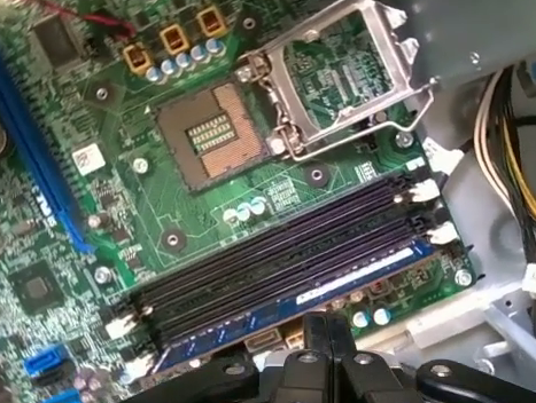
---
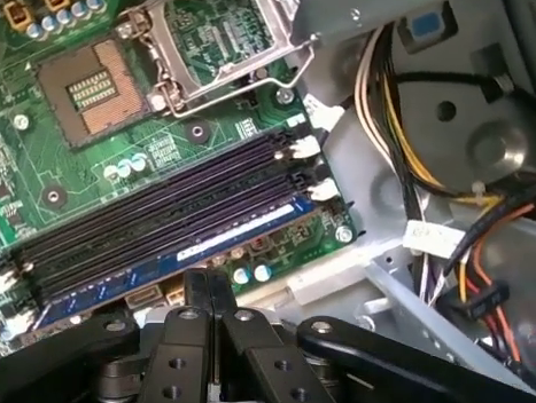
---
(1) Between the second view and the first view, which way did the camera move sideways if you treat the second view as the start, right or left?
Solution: Left
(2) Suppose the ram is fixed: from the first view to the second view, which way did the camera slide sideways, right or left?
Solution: Right
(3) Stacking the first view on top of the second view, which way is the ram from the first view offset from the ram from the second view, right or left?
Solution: Right
